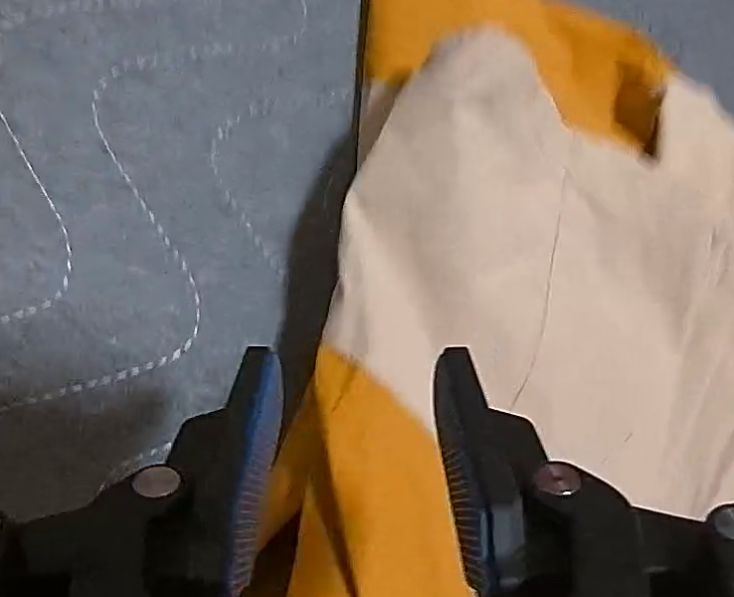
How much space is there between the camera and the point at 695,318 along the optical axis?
0.372 metres

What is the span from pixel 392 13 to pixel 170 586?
0.916 ft

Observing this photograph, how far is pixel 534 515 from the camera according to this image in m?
0.077

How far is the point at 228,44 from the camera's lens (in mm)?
251

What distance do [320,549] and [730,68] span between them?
1.918ft

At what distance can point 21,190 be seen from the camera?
0.202 meters

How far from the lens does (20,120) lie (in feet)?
0.665

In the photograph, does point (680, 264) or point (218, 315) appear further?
point (680, 264)

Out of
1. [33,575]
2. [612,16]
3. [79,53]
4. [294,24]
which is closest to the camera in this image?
[33,575]

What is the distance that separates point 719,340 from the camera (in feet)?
1.265

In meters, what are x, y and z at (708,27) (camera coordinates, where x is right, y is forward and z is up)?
(0.347, 0.500, 0.257)

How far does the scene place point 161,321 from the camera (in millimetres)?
224

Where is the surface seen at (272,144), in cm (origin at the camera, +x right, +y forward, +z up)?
(-4.1, 25.5, 6.5)

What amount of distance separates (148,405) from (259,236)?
8.2 centimetres

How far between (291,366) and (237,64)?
0.133 m

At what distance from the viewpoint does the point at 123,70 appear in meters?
0.226

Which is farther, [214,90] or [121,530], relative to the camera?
[214,90]

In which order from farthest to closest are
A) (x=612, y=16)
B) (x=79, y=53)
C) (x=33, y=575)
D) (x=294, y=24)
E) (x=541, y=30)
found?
(x=612, y=16) → (x=541, y=30) → (x=294, y=24) → (x=79, y=53) → (x=33, y=575)

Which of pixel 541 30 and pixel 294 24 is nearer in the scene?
pixel 294 24

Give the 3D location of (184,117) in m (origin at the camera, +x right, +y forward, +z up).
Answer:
(-0.076, 0.237, 0.073)

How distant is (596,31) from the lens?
0.347 meters

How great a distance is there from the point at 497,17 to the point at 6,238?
10.72 inches
